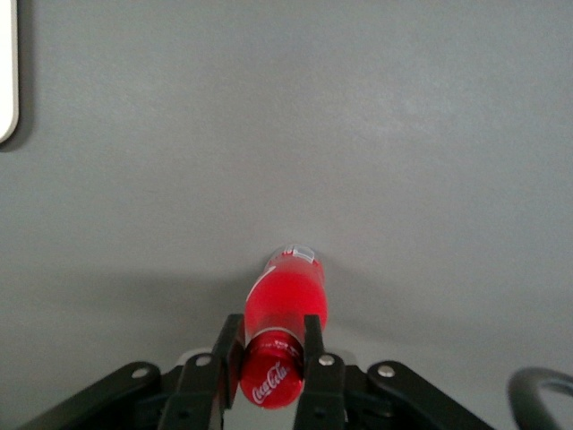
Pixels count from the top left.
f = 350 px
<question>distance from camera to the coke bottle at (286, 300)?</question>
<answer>0.186 meters.</answer>
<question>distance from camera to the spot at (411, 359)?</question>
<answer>0.322 meters.</answer>
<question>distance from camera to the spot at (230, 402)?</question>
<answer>0.126 meters.</answer>
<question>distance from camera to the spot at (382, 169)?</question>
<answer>0.310 meters.</answer>
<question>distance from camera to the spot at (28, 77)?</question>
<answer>0.315 meters.</answer>
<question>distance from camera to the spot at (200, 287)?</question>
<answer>0.324 meters.</answer>
